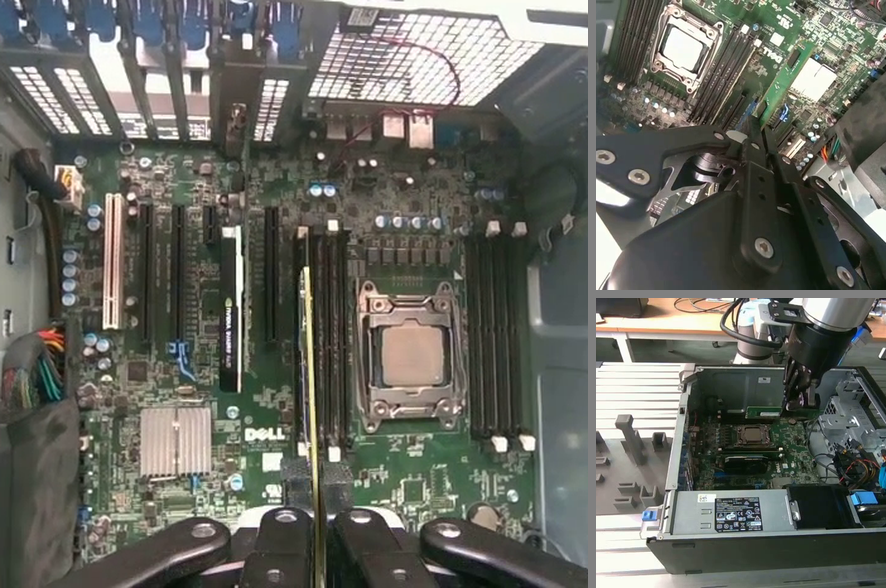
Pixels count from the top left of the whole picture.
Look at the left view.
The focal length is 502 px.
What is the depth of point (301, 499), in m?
0.143
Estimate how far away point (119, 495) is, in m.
0.316
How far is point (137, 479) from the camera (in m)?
0.318
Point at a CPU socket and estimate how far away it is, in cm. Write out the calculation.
Position in the image: (408, 356)
Edges: (410, 295), (410, 418)
Apparent size = 418 - 295 = 123 px
Actual size ≈ 8.3 cm
Distance = focal length · actual size / apparent size = 502 · 8.3 / 123 = 33.9 cm
